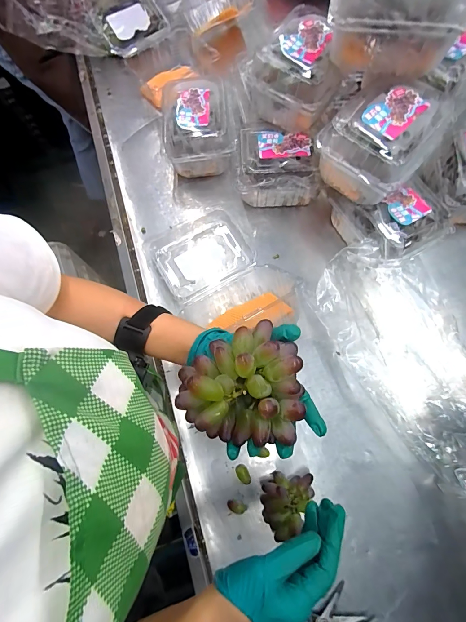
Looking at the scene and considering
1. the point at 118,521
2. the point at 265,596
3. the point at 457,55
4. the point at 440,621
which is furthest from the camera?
the point at 457,55

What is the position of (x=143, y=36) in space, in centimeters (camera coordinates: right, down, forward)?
(-21.4, -65.5, 73.2)

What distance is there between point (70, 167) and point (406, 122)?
6.534ft

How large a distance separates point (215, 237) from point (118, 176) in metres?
0.260

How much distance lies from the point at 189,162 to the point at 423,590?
799mm

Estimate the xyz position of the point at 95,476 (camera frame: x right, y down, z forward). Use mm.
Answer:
(-77, 92, 171)

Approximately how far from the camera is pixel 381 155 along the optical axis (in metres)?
0.412

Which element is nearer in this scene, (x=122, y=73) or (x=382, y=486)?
(x=382, y=486)

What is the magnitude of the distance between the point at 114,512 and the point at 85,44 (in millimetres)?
974

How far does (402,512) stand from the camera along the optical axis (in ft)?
1.490

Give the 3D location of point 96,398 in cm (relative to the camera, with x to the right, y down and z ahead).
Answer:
(-8.9, 5.7, 19.9)

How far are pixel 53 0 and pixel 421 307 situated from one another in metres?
0.899

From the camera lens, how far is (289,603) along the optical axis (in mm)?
242

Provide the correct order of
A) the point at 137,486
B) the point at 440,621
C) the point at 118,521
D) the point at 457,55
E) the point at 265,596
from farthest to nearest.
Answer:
the point at 457,55 → the point at 440,621 → the point at 265,596 → the point at 137,486 → the point at 118,521

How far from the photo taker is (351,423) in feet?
1.621

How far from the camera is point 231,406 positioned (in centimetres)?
28.6

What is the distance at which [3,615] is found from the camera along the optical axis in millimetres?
139

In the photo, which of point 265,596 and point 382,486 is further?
point 382,486

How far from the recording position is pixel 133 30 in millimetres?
744

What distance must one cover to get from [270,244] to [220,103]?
11.17 inches

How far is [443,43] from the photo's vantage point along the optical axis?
16.22 inches

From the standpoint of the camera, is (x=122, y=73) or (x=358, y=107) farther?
(x=122, y=73)

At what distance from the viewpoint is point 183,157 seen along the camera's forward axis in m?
0.586
